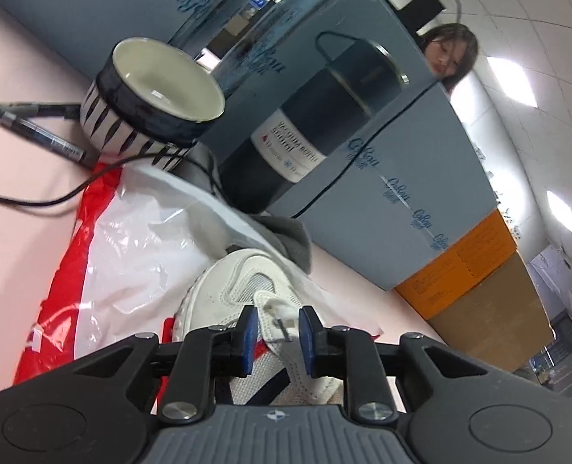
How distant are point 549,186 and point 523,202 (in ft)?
2.981

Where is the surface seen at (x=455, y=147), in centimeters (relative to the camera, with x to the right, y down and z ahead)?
(24.2, -12.0, 42.3)

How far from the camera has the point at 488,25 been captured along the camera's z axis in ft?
8.005

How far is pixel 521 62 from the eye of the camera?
2.396 m

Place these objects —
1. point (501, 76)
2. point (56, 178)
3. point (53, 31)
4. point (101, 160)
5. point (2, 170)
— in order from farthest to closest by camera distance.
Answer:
point (501, 76), point (53, 31), point (101, 160), point (56, 178), point (2, 170)

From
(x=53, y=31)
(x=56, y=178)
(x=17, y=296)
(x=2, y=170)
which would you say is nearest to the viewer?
(x=17, y=296)

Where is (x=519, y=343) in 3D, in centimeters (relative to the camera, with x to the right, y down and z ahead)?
(68.5, 32.2, 76.0)

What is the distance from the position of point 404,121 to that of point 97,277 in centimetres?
37.1

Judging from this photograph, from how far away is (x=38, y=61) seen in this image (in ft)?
0.801

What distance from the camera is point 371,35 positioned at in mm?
302

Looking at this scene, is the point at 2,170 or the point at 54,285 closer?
the point at 54,285

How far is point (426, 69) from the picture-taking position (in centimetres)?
33.7

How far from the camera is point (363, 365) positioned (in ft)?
0.261

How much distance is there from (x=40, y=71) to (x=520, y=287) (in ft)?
3.292

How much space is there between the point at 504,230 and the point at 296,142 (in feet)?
1.933

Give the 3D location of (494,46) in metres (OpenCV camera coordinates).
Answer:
(2.266, -2.003, 2.662)

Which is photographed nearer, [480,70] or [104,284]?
[104,284]

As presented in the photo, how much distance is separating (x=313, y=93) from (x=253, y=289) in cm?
17.9

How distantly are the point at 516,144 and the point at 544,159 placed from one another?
2.435 feet

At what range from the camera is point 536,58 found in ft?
6.911

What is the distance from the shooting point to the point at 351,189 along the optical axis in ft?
1.436

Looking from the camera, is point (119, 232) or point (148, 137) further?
point (148, 137)

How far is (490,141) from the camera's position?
164.18 inches
